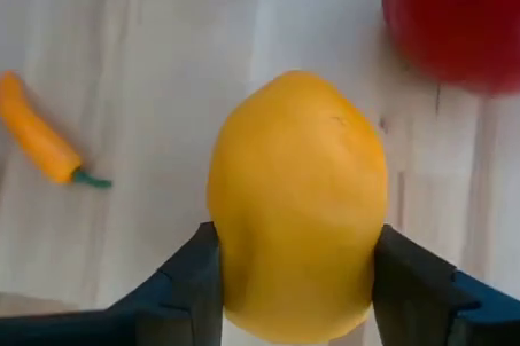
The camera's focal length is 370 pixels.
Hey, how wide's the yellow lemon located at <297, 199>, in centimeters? 4.5 cm.
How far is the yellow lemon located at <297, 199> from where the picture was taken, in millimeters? 87 mm.
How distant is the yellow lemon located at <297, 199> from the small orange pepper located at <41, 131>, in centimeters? 10.6 cm.
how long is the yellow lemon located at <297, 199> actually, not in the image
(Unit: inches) 2.9 in.
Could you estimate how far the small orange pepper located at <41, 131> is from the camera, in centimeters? 13.7 cm.
